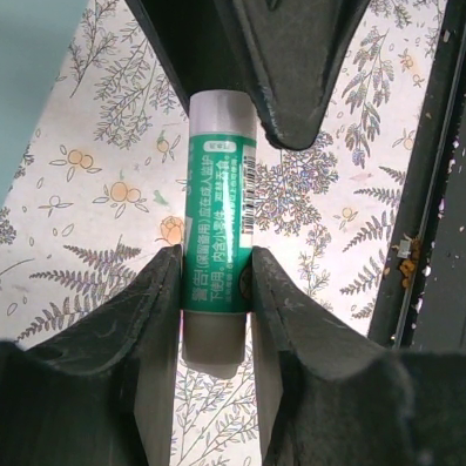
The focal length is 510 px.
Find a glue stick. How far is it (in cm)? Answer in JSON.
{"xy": [222, 110], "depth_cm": 13.7}
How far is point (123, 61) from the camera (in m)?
0.345
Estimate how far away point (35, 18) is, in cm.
33.7
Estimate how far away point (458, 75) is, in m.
0.398
